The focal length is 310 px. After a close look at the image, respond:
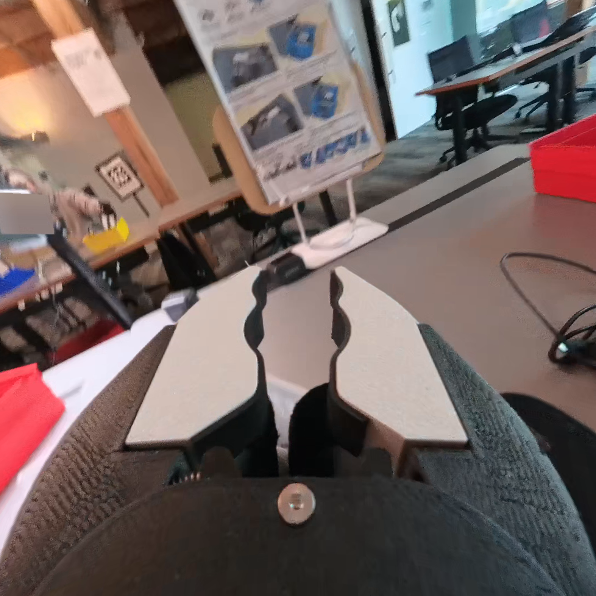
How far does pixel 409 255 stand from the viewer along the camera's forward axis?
2.011ft

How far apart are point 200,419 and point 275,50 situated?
750 millimetres

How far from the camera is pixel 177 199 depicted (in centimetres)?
262.2

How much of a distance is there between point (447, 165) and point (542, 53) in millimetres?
1108

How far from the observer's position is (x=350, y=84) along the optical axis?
64.4 cm

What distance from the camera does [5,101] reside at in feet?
15.679

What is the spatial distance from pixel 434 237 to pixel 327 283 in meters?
0.242

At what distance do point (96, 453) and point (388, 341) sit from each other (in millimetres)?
73

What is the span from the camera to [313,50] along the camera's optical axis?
2.025 ft

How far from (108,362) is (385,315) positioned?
30.28 inches

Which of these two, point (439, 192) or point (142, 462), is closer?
point (142, 462)

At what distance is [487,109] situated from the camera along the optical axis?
8.457 ft

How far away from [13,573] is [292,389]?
0.356m

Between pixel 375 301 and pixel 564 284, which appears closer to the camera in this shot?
pixel 375 301

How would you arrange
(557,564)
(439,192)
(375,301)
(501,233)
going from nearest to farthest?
(557,564)
(375,301)
(501,233)
(439,192)

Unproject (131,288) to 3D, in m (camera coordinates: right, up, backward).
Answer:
(-1.330, 0.077, -2.447)

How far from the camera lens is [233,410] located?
0.224 feet

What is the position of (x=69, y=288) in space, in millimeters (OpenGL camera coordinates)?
(-1307, 53, -1756)

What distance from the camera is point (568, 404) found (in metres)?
0.293

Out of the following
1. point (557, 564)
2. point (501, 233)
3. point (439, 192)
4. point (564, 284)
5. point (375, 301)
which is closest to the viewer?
point (557, 564)

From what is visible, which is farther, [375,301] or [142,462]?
[375,301]

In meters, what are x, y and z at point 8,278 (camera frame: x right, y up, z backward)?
(-1.684, 0.115, -1.783)

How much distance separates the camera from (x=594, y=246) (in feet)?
1.480
